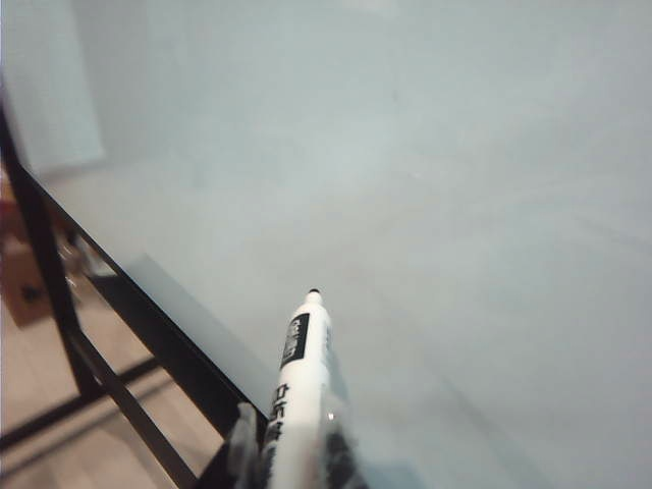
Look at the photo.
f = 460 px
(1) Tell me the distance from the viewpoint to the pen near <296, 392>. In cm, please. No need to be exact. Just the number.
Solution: 12
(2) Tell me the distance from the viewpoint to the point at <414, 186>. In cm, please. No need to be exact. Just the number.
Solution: 21
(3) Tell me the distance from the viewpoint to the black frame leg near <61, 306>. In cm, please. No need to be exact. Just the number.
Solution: 77
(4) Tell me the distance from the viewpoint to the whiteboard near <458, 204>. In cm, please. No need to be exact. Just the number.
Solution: 20
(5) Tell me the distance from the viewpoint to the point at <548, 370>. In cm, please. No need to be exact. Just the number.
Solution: 19
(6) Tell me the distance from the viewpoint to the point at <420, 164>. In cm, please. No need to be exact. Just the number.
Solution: 21
